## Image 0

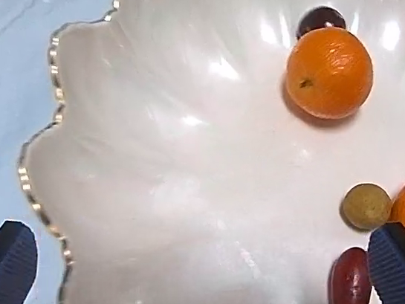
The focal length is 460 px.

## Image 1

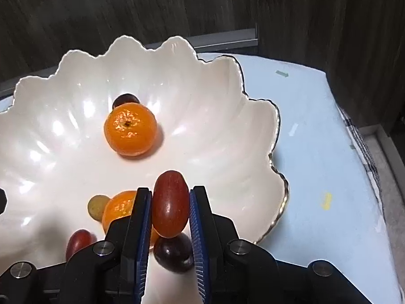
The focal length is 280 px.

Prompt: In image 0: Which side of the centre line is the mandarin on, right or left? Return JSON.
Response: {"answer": "right"}

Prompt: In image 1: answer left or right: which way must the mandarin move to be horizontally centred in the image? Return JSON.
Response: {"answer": "right"}

